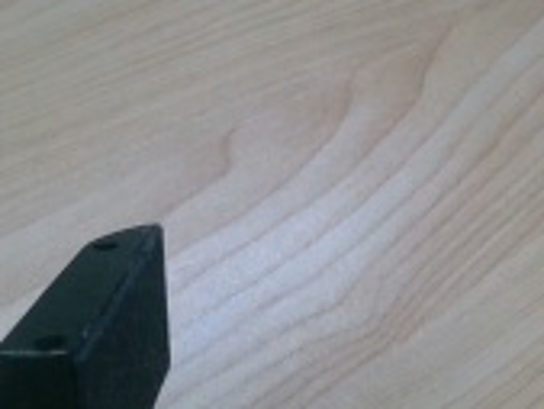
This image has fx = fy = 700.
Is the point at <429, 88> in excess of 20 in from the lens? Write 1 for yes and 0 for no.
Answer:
0
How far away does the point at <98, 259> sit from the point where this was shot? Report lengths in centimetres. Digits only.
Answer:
9.0
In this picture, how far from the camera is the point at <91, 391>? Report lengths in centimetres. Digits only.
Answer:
7.2
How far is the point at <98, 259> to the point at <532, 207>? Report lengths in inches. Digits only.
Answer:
6.8
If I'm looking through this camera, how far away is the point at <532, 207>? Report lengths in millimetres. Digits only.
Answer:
225
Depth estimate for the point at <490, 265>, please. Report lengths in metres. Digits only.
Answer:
0.208
